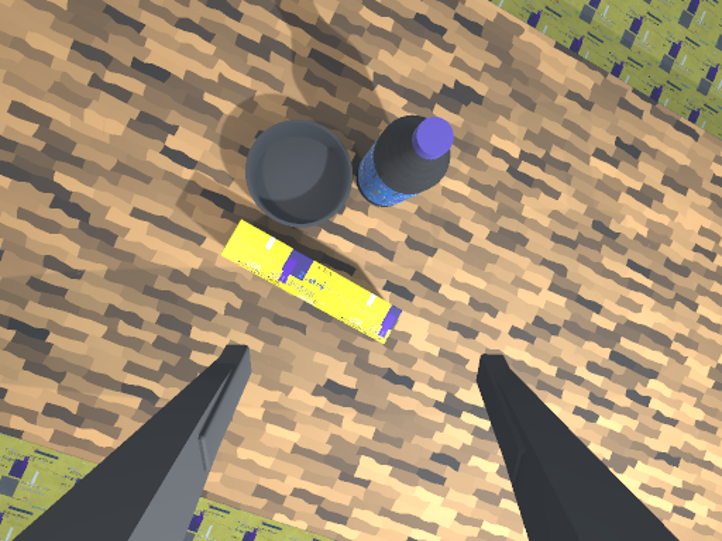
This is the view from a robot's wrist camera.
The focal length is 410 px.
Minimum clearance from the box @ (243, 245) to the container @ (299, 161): 1.7 cm
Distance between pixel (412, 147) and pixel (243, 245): 18.7 cm
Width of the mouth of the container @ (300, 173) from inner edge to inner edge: 10.7 cm
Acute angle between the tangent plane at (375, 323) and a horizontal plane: 0 degrees
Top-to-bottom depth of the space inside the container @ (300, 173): 4.1 cm
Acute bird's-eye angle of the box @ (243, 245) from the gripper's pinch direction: 28 degrees
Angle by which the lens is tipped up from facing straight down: 10 degrees
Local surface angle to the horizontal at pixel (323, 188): 0 degrees
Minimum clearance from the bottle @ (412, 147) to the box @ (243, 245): 9.5 cm
